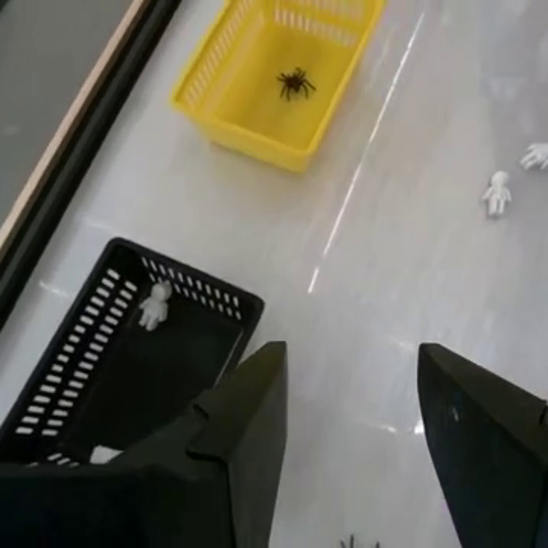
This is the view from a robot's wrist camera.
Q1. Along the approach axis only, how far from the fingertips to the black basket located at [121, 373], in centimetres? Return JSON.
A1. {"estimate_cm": 20.7}

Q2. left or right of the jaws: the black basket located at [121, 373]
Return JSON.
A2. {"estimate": "left"}

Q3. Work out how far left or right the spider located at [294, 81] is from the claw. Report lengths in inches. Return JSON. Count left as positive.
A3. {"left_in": 1.0}

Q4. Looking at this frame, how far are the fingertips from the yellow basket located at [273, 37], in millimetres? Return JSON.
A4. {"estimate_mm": 395}

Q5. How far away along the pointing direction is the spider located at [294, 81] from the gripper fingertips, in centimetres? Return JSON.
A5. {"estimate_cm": 34.9}

